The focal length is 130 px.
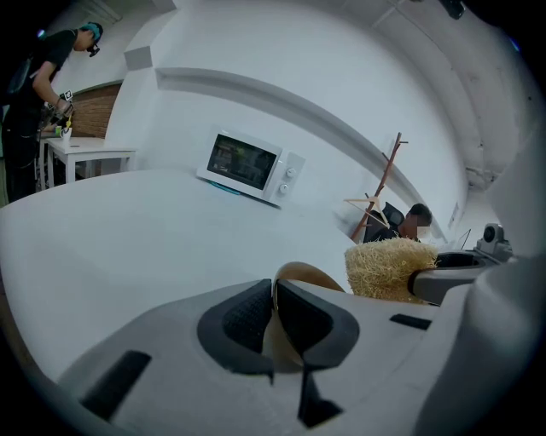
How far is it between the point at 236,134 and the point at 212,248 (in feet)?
1.60

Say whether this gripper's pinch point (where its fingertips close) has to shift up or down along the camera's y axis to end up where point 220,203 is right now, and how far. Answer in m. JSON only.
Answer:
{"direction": "up", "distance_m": 0.100}

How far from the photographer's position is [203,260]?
0.17 metres

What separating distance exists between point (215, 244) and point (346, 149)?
121.7 cm

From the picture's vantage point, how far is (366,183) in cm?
105.3

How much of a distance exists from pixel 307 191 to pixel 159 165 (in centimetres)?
136.2

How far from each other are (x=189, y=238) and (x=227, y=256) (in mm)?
73

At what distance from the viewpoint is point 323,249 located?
1.229 feet

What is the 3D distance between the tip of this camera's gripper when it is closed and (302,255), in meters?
0.20

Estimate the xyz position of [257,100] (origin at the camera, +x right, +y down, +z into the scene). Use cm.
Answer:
(-12.8, -92.6, 79.4)

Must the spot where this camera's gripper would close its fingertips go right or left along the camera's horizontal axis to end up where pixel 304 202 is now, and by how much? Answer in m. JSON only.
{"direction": "right", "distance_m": 0.265}

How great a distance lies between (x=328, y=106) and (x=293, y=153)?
0.66m

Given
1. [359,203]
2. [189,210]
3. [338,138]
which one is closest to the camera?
[189,210]

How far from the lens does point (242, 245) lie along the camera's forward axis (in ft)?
0.79

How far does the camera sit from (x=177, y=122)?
79.1 cm

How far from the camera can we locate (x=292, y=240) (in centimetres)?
35.0

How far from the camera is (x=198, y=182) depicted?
0.48 meters

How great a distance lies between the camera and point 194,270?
0.475ft

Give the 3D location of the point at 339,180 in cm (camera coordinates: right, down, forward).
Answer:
(57.7, -33.3, 103.7)

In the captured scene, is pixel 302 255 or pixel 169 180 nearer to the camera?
pixel 302 255

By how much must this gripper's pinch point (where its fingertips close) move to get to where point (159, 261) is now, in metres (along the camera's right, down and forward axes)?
(-0.153, 0.003, 0.017)

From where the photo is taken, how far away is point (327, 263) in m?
0.31

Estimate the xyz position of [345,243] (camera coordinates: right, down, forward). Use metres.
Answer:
(0.323, 0.117, 0.524)

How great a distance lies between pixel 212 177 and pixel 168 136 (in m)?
0.89

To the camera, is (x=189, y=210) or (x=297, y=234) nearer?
(x=189, y=210)

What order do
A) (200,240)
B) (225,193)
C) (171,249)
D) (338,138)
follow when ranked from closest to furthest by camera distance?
1. (171,249)
2. (200,240)
3. (225,193)
4. (338,138)
